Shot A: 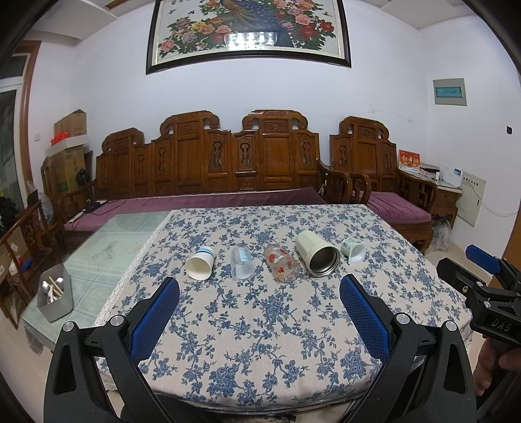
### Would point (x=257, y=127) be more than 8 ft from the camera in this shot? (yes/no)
No.

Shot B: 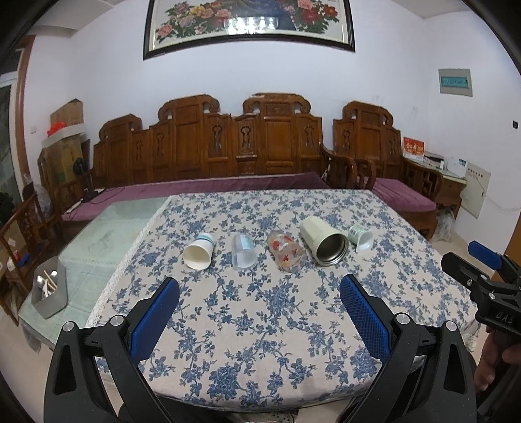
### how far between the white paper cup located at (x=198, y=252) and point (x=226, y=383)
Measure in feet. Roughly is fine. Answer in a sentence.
The Euclidean distance from the white paper cup located at (x=198, y=252) to point (x=226, y=383) measures 1 ft.

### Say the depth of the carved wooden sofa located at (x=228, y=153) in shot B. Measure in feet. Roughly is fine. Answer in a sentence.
Seen from the camera, the carved wooden sofa located at (x=228, y=153) in shot B lies at a depth of 5 ft.

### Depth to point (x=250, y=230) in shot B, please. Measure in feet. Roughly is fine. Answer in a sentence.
The camera's distance to point (x=250, y=230) in shot B comes out to 2 ft.

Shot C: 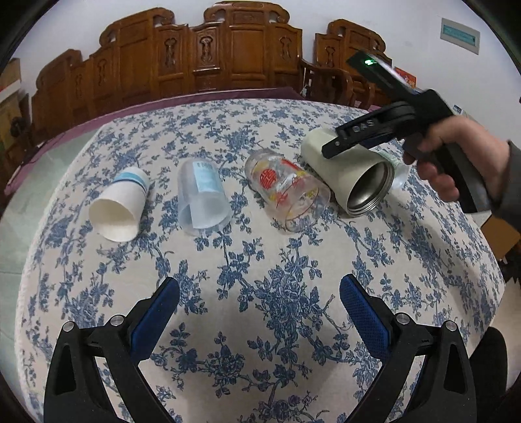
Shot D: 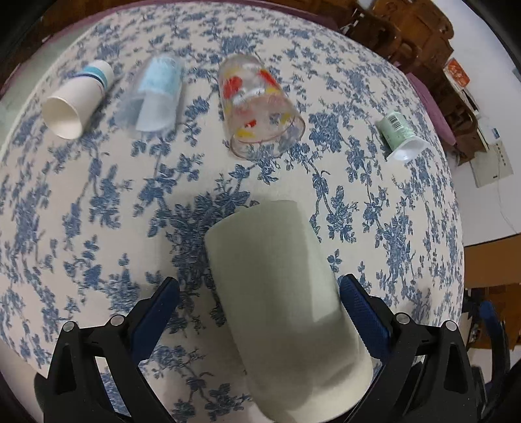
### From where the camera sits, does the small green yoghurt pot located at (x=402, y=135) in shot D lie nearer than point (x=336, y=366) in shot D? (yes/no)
No.

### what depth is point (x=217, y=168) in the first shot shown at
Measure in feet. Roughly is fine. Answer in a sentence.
The depth of point (x=217, y=168) in the first shot shown is 5 ft.

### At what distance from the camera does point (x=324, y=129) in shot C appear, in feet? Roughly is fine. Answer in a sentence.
In camera coordinates, point (x=324, y=129) in shot C has a depth of 1 ft.

